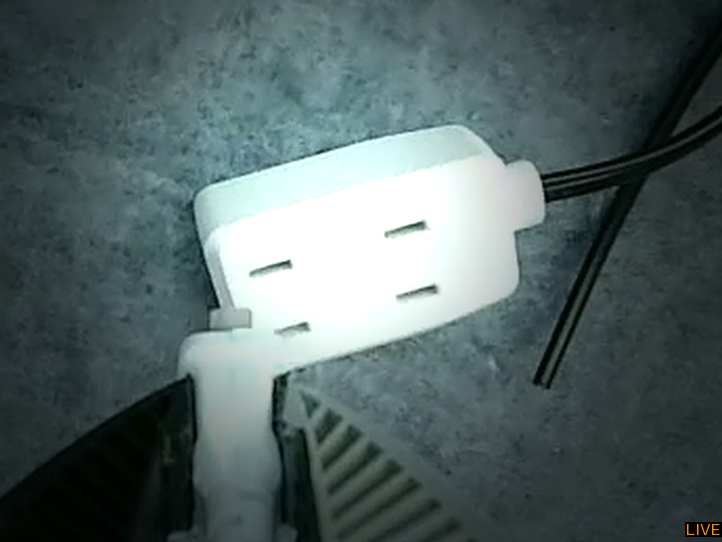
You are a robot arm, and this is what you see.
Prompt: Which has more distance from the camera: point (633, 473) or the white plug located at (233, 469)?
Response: point (633, 473)

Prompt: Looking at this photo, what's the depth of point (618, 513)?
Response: 21.5 centimetres

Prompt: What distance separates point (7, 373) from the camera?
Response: 16.0 centimetres

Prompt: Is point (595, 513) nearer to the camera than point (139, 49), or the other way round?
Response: point (139, 49)

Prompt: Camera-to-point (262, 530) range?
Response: 11.9 centimetres

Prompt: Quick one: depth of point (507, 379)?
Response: 19.6 centimetres

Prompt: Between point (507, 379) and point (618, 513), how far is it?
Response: 4.5 centimetres

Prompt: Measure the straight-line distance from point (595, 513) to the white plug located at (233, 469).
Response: 11.5 centimetres

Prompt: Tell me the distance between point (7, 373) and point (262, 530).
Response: 6.6 centimetres

